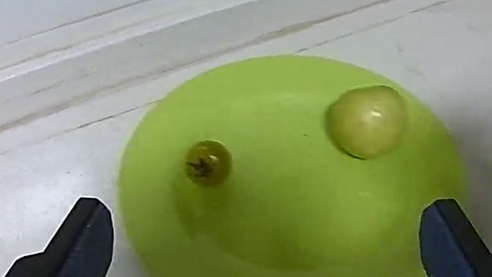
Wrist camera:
**If you scanned the image starting at its left edge, which would you reach last, the small dark green tomato seen at (207, 163) or the green apple?**
the green apple

**Suppose you stand behind the camera facing the same way. Which shoulder, right or left, is the green apple closer to?**
right

**When handing tools across in bottom-to-top image order, which of the green apple or the small dark green tomato seen at (207, 163) passes over last?**
the green apple

**Compared with the green apple, is the lime green plate seen at (273, 258) the object that calls for a wider grip from the robot hand?**
yes

**Suppose a life-size photo of the lime green plate seen at (273, 258) is scaled to the real-world size of the green apple. Does it get enlarged?**
no

**Cutting away the image from the bottom up, is the green apple gone before the small dark green tomato seen at (207, 163)?**
no

